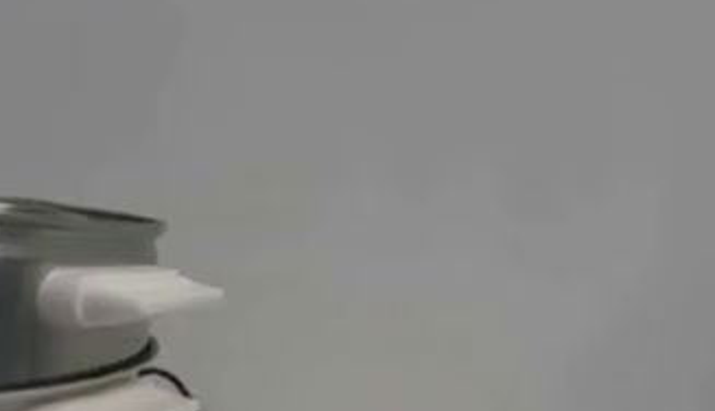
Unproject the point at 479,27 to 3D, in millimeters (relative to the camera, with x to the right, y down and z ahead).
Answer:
(107, -153, 630)

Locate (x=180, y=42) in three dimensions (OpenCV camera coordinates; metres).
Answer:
(-0.164, -0.153, 0.744)

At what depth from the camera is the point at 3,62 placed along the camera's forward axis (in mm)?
823

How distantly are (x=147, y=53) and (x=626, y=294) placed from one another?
20.09 inches

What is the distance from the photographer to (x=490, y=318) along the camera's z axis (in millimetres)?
611

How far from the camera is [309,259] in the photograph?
0.68 metres

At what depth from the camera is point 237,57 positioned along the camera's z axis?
2.360 feet

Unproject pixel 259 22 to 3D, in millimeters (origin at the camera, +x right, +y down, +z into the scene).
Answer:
(-87, -167, 712)

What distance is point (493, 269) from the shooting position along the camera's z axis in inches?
24.15

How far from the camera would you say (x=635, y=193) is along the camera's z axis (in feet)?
1.87

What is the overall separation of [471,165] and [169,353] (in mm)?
352

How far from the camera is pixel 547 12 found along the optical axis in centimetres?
60.7

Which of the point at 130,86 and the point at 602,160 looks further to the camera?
the point at 130,86

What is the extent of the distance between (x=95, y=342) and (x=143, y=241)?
59mm

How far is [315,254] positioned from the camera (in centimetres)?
67.8

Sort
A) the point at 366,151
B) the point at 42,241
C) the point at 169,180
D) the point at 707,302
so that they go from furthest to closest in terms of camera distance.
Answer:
the point at 169,180 > the point at 366,151 > the point at 707,302 > the point at 42,241

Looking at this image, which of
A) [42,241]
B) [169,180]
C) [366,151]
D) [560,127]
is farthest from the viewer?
[169,180]

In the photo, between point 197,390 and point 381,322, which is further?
point 197,390

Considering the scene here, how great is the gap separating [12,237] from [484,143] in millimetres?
404

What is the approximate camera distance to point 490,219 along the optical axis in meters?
0.62

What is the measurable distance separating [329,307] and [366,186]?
0.380ft

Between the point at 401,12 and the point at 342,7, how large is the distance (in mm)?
57

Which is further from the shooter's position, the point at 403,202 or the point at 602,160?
the point at 403,202
